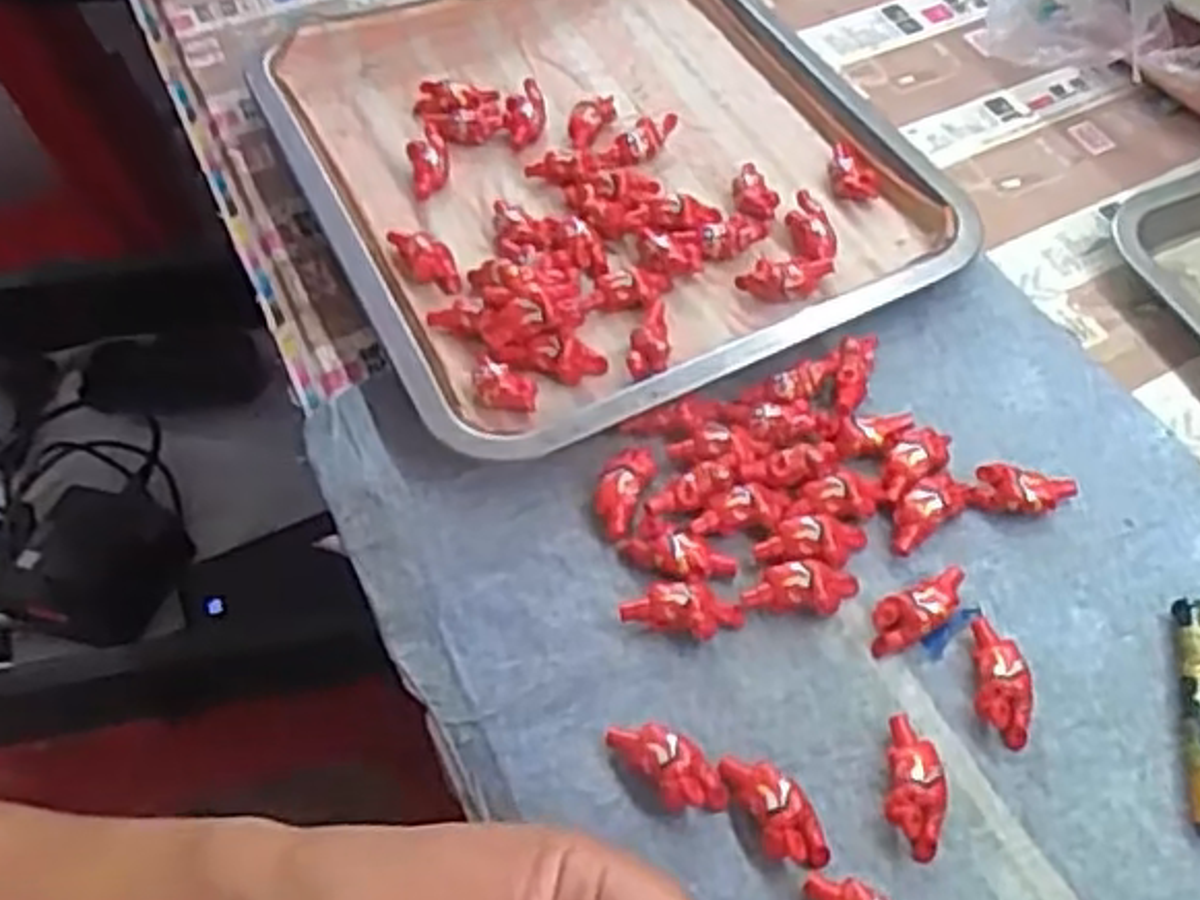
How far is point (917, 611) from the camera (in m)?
0.406
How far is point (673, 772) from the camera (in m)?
0.366
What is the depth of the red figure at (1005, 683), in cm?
39.7
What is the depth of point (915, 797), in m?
0.365
